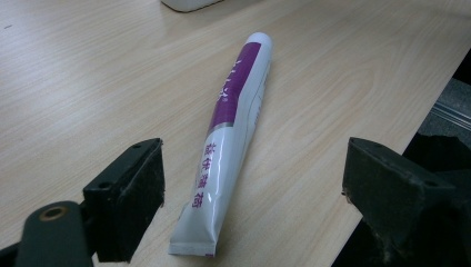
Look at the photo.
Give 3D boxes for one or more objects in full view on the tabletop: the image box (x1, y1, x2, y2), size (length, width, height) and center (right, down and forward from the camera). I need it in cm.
- white and purple tube: [169, 32, 272, 257]; [18.1, 2.8, 3.0]; [0.0, -0.9, 17.3] cm

